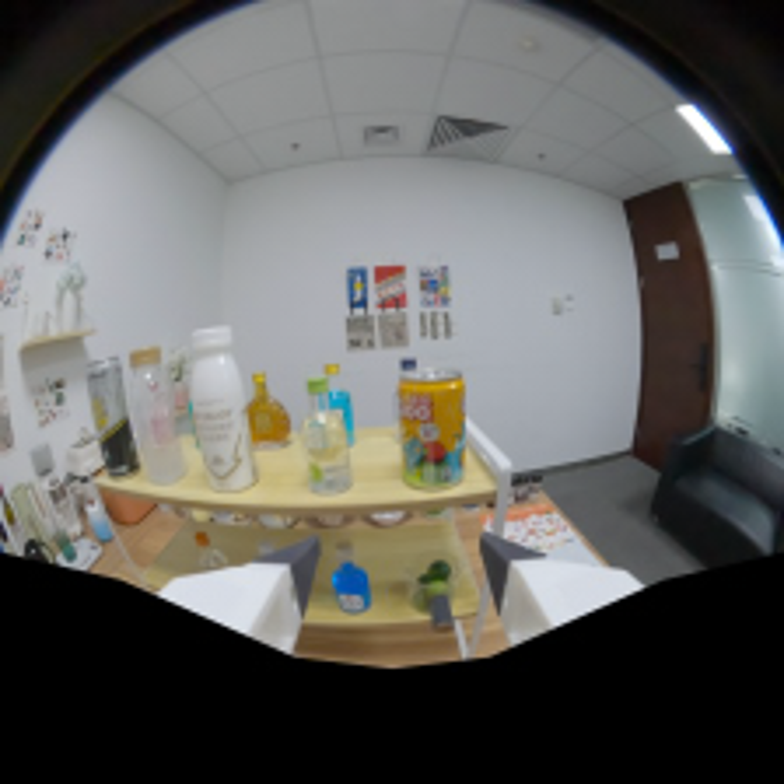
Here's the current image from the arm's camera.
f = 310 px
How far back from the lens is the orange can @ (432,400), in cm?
Estimated at 22.8 cm.
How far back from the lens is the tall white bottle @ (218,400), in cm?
Estimated at 23.0 cm.
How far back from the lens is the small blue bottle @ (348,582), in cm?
Estimated at 27.4 cm.
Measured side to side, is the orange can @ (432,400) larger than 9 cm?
Nope
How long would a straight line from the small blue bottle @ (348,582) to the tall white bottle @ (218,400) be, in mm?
Best guess: 221 mm.
